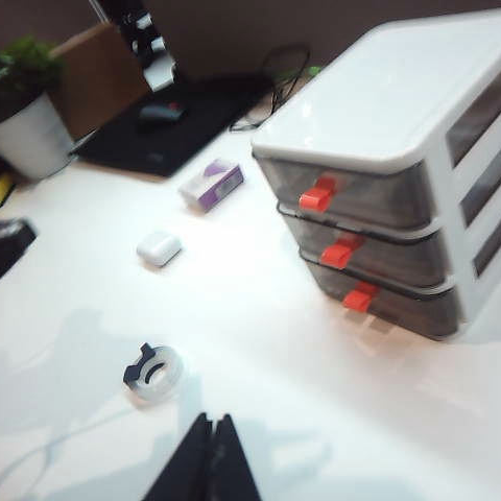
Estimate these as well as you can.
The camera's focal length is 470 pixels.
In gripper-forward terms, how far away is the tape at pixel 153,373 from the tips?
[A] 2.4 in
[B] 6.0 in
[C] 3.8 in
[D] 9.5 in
[D]
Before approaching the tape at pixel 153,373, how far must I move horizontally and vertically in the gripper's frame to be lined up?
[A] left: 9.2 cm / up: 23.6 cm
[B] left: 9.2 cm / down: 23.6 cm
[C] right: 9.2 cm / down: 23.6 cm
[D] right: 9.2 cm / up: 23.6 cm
[B]
